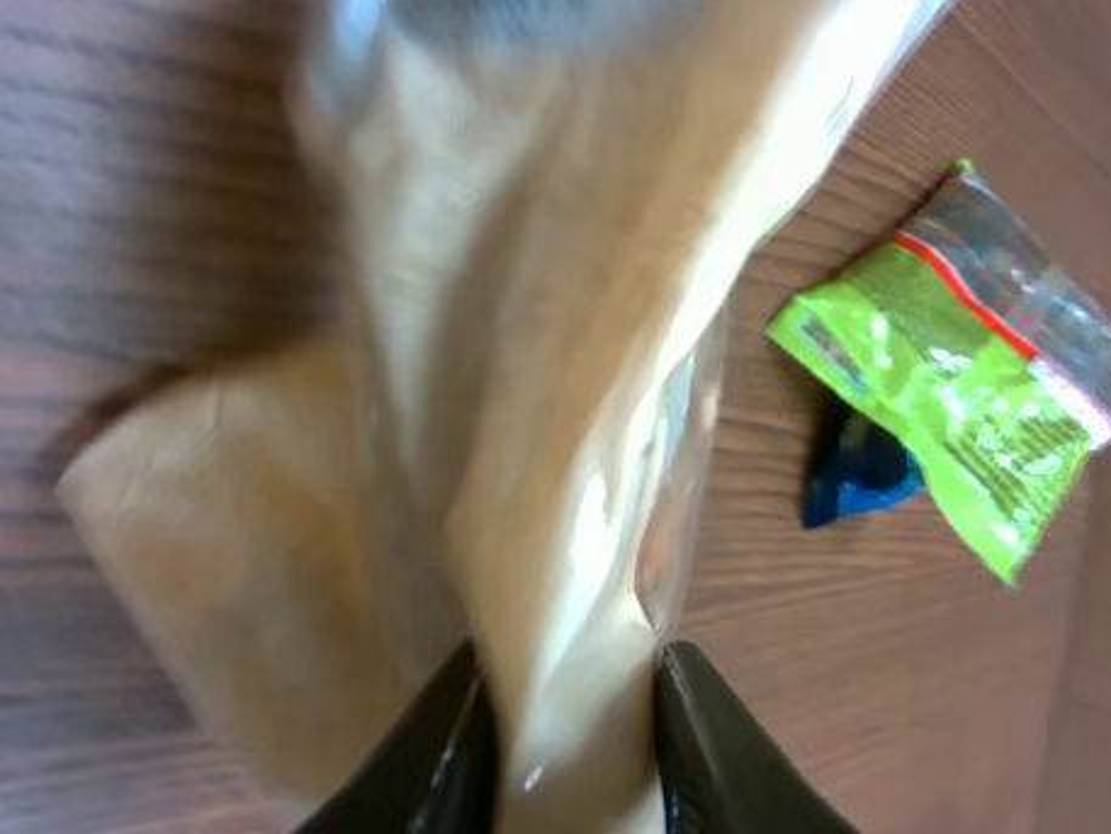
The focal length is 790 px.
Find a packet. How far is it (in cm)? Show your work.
Position in the image: (954, 334)
Opposite edges: (870, 250), (1079, 472)
Span in the image = √((1079 - 870)² + (472 - 250)²) = 305 px
Physical span ≈ 13.4 cm
Depth = focal length · physical span / span in the image = 790 · 13.4 / 305 = 34.7 cm
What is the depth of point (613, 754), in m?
0.083
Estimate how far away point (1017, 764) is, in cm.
61.2
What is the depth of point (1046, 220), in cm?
51.4
